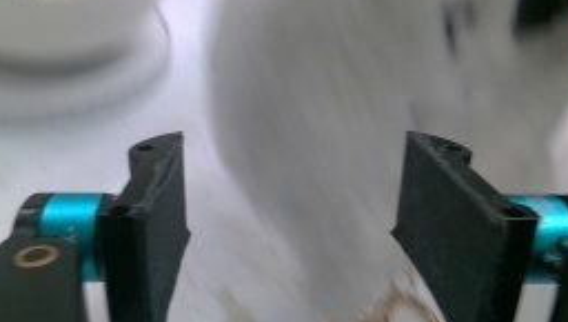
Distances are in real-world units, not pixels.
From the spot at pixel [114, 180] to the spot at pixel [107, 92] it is 5.8 centimetres.
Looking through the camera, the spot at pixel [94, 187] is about 20.9 centimetres away.
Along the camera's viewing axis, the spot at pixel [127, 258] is 7.6 centimetres out.
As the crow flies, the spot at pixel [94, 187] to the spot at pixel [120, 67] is 8.1 centimetres.
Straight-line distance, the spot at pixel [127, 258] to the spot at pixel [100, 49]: 21.1 centimetres.
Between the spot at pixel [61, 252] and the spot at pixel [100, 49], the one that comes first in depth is the spot at pixel [61, 252].
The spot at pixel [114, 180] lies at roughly 21.4 centimetres from the camera.
